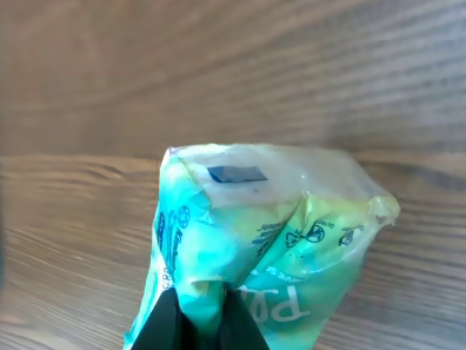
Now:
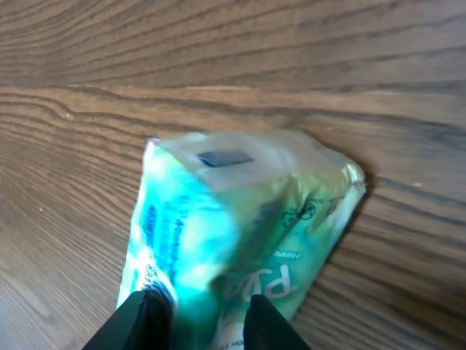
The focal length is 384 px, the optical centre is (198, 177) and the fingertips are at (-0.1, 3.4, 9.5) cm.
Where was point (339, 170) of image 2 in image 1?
[365, 201]
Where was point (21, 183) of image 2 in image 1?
[50, 238]
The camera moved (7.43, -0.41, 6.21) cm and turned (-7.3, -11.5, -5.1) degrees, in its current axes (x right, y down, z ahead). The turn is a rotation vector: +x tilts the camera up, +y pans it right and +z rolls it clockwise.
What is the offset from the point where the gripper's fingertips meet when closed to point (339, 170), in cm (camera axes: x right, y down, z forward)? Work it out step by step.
Match in image 1: (365, 201)
Lens distortion: small
With the camera's turn undone = (365, 201) rotated by (7.3, 11.5, 5.1) degrees = (465, 172)
Disparity in x = 465 - 339 = 126 px
Pixels from centre = 465 - 198 = 267 px
Depth = (focal length · move right - pixels from centre · move ahead) / disparity = (384 · 7.43 - 267 · 6.21) / 126 = (2853.12 - 1658.07) / 126 = 1195.05 / 126 = 9.5 cm
Right of the camera = (x - centre x) · depth / focal length = (339 - 198) · 9.5 / 384 = 3.5 cm
Down from the camera = (y - centre y) · depth / focal length = (170 - 177) · 9.5 / 384 = -0.2 cm
From the fingertips = (right, down, depth) - fingertips = (3.5, -0.2, 9.5) - (-0.1, 3.4, 9.5) = (3.6, -3.6, 0.0) cm
If I closed now, would that point be between the fingertips? no
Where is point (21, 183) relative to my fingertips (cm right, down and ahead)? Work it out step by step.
Match in image 1: (50, 238)
Lens distortion: small
With the camera's turn undone = (50, 238) rotated by (7.3, 11.5, 5.1) degrees = (132, 177)
Disparity in x = 132 - 21 = 111 px
Pixels from centre = 132 - 198 = -66 px
Depth = (focal length · move right - pixels from centre · move ahead) / disparity = (384 · 7.43 - (-66) · 6.21) / 111 = (2853.12 - (-409.86)) / 111 = 3262.98 / 111 = 29.4 cm
Right of the camera ≈ -13.7 cm
Down from the camera ≈ 0.4 cm
From the fingertips = (right, down, depth) - fingertips = (-13.7, 0.4, 29.4) - (-0.1, 3.4, 9.5) = (-13.6, -3.0, 19.9) cm
If I closed now, would that point be between the fingertips? no
